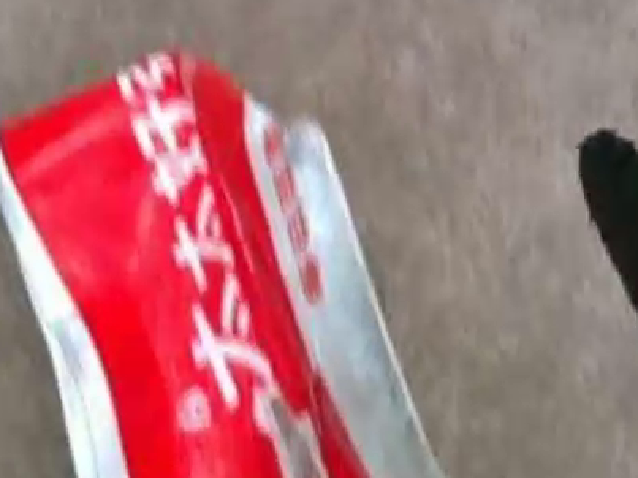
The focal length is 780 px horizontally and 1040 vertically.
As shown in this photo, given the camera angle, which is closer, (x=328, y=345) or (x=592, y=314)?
(x=328, y=345)

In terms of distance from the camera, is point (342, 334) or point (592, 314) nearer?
point (342, 334)

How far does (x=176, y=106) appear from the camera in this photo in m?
0.206

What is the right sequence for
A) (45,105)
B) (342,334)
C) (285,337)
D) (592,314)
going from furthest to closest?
(592,314), (45,105), (285,337), (342,334)

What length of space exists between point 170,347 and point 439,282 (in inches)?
3.53

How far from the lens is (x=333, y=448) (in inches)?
7.04

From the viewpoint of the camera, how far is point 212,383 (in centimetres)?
19.7

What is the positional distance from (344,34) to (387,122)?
2.7 centimetres

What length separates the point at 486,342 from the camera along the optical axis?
0.246 m

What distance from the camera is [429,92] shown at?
264 millimetres

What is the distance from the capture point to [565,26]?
28.9 cm

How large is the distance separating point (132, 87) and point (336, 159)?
0.229 ft

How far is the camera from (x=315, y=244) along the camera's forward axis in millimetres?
161

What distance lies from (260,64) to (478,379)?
0.098m

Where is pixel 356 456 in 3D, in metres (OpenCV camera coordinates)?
(0.007, 0.033, 0.163)

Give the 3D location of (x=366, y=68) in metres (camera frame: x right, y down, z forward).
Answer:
(0.015, -0.043, 0.258)

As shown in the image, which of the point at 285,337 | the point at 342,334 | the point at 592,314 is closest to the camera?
the point at 342,334

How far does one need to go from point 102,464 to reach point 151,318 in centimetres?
3.0

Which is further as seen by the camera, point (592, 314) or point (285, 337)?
point (592, 314)

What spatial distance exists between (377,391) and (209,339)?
0.196 ft

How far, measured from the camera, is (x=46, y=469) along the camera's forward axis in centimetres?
19.5

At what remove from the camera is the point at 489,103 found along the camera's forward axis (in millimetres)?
270

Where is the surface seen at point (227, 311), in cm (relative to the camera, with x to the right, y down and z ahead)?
(-2.4, 1.4, 19.9)
